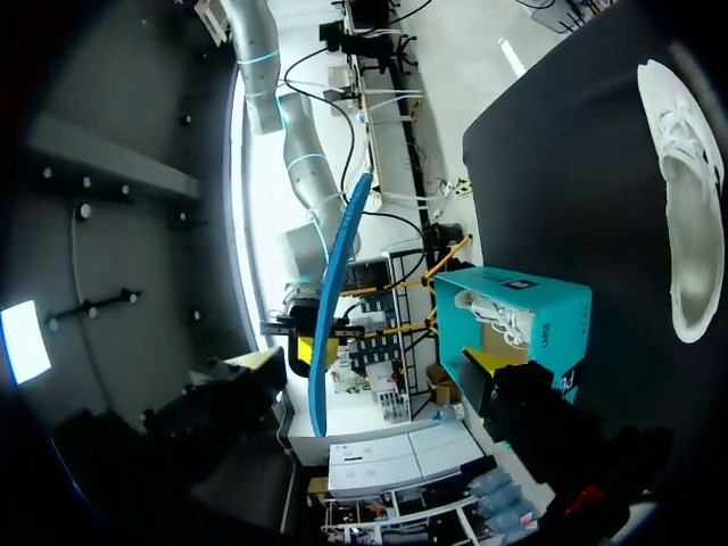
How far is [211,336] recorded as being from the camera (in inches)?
110.38

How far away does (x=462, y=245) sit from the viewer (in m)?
2.220

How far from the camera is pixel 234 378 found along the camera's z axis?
0.065 meters

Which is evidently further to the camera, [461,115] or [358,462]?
[358,462]

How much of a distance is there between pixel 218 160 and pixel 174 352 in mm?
2516

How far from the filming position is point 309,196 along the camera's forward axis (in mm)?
476

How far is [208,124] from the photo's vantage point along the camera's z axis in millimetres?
2395

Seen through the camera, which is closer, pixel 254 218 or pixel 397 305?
pixel 397 305

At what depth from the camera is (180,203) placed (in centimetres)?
226.2

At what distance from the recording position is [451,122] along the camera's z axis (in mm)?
1899

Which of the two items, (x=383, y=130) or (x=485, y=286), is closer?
(x=485, y=286)

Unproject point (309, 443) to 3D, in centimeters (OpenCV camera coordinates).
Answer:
(-86.1, 253.6, 270.1)

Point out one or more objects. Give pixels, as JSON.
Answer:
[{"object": "insole", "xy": [330, 295]}]

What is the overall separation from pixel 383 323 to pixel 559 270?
2.630 meters

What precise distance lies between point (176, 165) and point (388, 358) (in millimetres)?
3817

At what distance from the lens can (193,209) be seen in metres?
2.566

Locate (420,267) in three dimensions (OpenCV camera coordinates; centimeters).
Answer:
(68.7, 0.5, 320.5)

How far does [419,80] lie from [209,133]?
2888 mm
